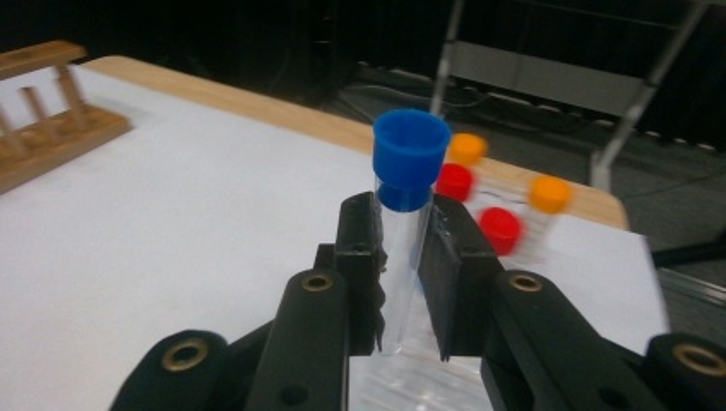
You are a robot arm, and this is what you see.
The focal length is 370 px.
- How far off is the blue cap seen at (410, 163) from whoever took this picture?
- Its depth is about 63 millimeters.
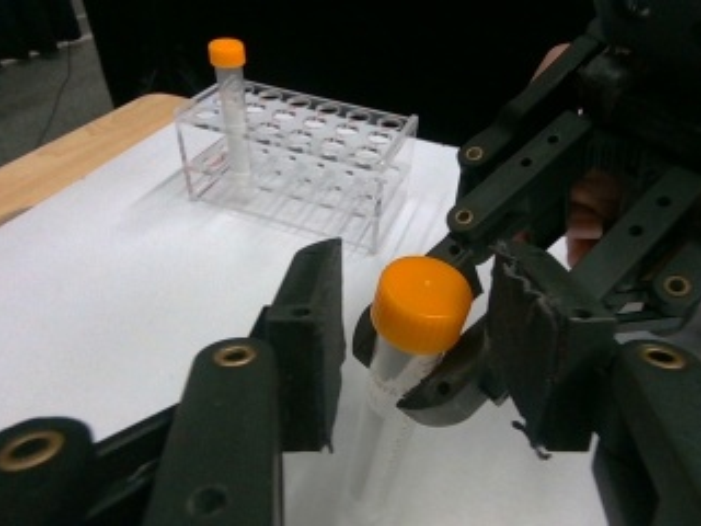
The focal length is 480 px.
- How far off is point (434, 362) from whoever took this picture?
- Its depth is about 112 millimeters.
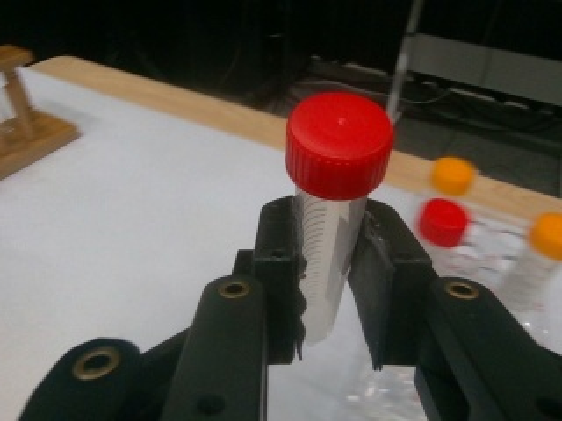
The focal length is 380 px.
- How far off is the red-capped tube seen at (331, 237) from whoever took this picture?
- Its depth is about 78 millimeters.
